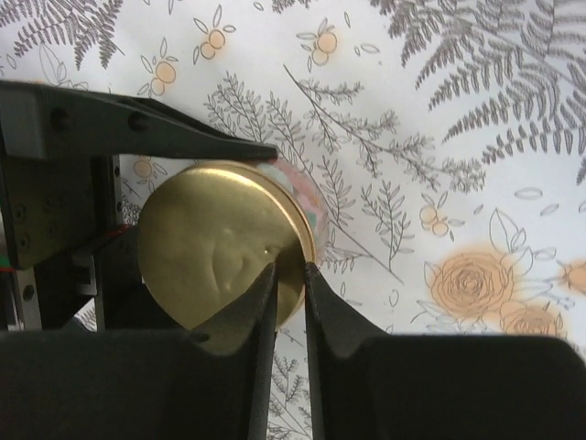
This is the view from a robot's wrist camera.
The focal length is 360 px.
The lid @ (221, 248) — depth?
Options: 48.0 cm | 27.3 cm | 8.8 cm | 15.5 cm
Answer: 15.5 cm
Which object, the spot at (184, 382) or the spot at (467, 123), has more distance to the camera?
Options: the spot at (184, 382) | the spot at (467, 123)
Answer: the spot at (467, 123)
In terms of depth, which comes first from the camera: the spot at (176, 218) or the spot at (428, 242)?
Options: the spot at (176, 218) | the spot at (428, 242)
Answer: the spot at (176, 218)
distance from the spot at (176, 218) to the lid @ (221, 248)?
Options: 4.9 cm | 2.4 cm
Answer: 2.4 cm
